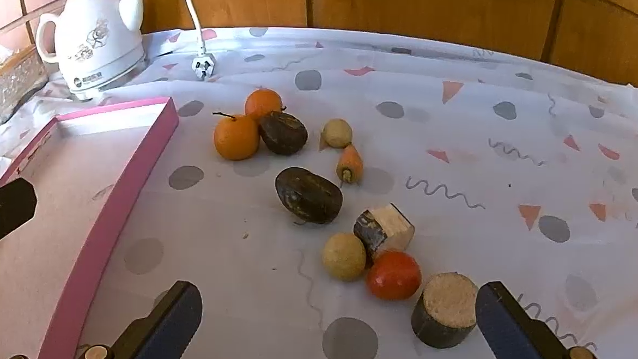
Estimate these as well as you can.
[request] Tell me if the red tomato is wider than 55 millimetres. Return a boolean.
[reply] False
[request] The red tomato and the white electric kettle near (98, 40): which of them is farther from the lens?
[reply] The white electric kettle.
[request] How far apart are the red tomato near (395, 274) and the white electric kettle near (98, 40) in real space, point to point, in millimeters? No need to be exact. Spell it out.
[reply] Four hundred eighty-nine millimetres.
